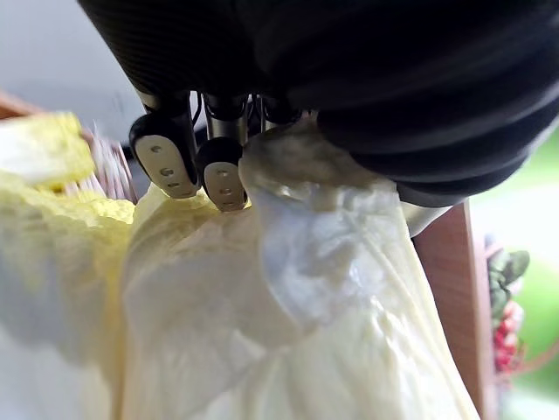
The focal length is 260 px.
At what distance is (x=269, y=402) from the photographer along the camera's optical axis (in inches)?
2.98

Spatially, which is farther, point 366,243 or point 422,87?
point 366,243

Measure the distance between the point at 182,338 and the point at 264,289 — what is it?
0.103 ft

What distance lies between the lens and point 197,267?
0.092m

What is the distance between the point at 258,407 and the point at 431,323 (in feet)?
0.181

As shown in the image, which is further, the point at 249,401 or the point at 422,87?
the point at 249,401

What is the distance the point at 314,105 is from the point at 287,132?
0.014m

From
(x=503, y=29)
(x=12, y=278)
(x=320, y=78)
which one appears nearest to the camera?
(x=503, y=29)

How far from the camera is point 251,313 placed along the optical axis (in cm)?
7.9

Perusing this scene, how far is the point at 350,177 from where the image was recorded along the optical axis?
78 mm

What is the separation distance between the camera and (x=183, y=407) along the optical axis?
0.089m

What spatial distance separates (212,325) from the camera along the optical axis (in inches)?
3.23

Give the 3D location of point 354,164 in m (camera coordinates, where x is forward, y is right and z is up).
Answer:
(0.079, 0.020, 0.016)

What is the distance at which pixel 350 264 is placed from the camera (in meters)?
0.073

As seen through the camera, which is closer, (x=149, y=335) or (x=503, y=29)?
(x=503, y=29)

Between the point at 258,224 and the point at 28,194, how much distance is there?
23.6 centimetres

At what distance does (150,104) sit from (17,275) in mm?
95

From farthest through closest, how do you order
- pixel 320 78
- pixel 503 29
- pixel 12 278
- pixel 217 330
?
pixel 12 278 > pixel 217 330 > pixel 320 78 > pixel 503 29

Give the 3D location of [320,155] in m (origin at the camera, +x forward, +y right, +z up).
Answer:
(0.080, 0.010, 0.019)

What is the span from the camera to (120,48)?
0.249ft

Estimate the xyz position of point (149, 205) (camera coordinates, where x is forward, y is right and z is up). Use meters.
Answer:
(0.148, -0.077, 0.007)

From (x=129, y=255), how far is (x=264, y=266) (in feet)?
0.206

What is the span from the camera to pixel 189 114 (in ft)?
0.377
